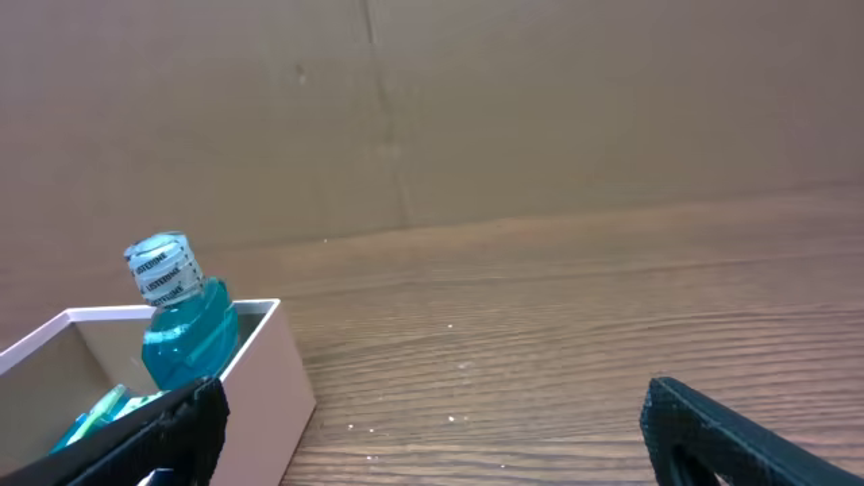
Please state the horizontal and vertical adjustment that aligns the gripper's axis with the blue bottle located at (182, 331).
13.5 centimeters left, 7.2 centimeters down
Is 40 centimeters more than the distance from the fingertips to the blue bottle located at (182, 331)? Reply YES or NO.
YES
